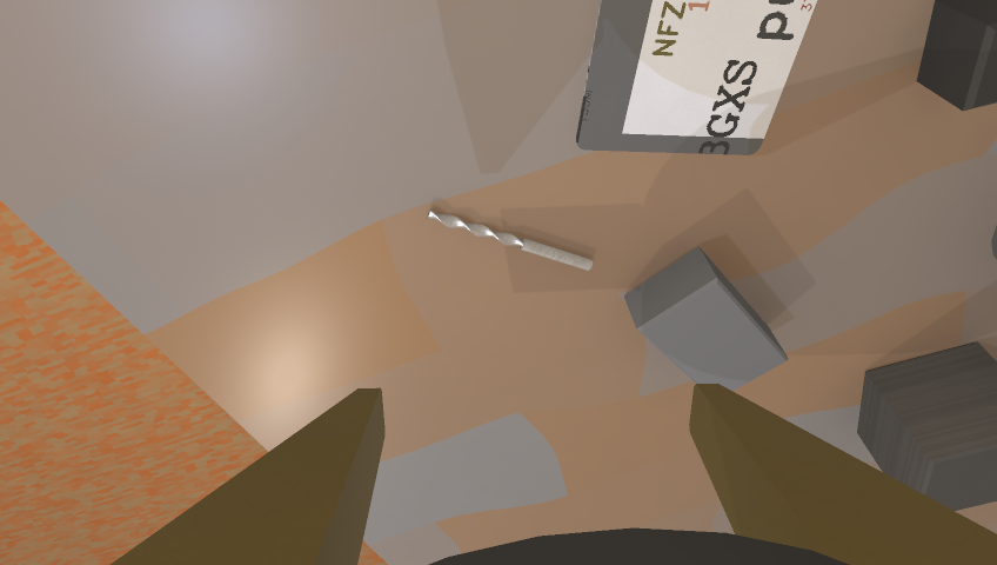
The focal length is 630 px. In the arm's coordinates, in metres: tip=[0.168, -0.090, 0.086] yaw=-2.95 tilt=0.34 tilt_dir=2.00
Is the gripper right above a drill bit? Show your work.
Drill bit: at (515, 241)
Going straight down, the gripper lands at: (500, 210)
Error right in the picture: about 0.004 m
Error up in the picture: about -0.010 m
Picture right, in the arm's axes = (cos(yaw), sin(yaw)) = (cos(-2.95), sin(-2.95)) = (-0.982, -0.190)
Picture up, in the arm's axes = (-sin(yaw), cos(yaw)) = (0.190, -0.982)
Move = error right * picture right + error up * picture up = 0.004 * (-0.982, -0.190) + (-0.010) * (0.190, -0.982) = (-0.006, 0.009) m
Goal = tip + move = (0.168, -0.090) + (-0.006, 0.009) = (0.162, -0.081) m
Length of the move = sqrt((-0.006)^2 + 0.009^2) = 0.011 m
Lined up (within 0.02 m)? 0.011 < 0.02, so yes
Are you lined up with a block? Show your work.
Block: at (704, 324)
Going straight down, the gripper lands at: (500, 210)
Error right in the picture: about 0.063 m
Error up in the picture: about -0.036 m
Picture right, in the arm's axes = (cos(yaw), sin(yaw)) = (cos(-2.95), sin(-2.95)) = (-0.982, -0.190)
Picture up, in the arm's axes = (-sin(yaw), cos(yaw)) = (0.190, -0.982)
Move = error right * picture right + error up * picture up = 0.063 * (-0.982, -0.190) + (-0.036) * (0.190, -0.982) = (-0.069, 0.023) m
Goal = tip + move = (0.168, -0.090) + (-0.069, 0.023) = (0.099, -0.067) m
Length of the move = sqrt((-0.069)^2 + 0.023^2) = 0.073 m
Lined up (within 0.02 m)? 0.073 >= 0.02, so no
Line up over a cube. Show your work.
Cube: at (962, 53)
Going straight down, the gripper lands at: (500, 210)
Error right in the picture: about 0.110 m
Error up in the picture: about 0.048 m
Picture right, in the arm's axes = (cos(yaw), sin(yaw)) = (cos(-2.95), sin(-2.95)) = (-0.982, -0.190)
Picture up, in the arm's axes = (-sin(yaw), cos(yaw)) = (0.190, -0.982)
Move = error right * picture right + error up * picture up = 0.110 * (-0.982, -0.190) + 0.048 * (0.190, -0.982) = (-0.099, -0.068) m
Goal = tip + move = (0.168, -0.090) + (-0.099, -0.068) = (0.069, -0.158) m
Length of the move = sqrt((-0.099)^2 + (-0.068)^2) = 0.120 m
Lined up already (within 0.02 m)? 0.120 >= 0.02, so no
